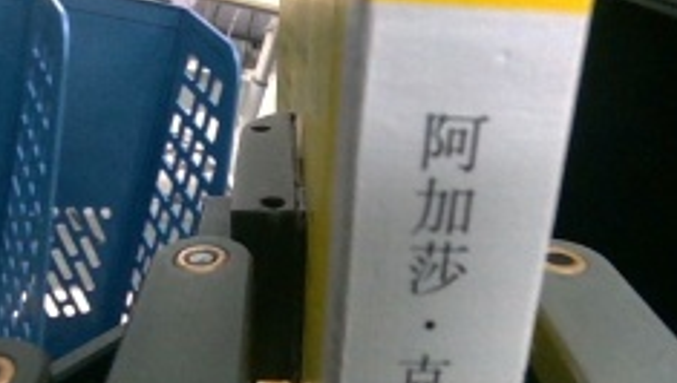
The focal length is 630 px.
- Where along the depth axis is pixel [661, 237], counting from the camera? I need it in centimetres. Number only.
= 131
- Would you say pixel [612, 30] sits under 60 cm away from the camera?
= no
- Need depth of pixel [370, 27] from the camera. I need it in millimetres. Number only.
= 50
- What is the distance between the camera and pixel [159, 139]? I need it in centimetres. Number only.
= 38
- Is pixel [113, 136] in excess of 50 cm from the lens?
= no
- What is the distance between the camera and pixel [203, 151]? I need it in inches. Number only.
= 13
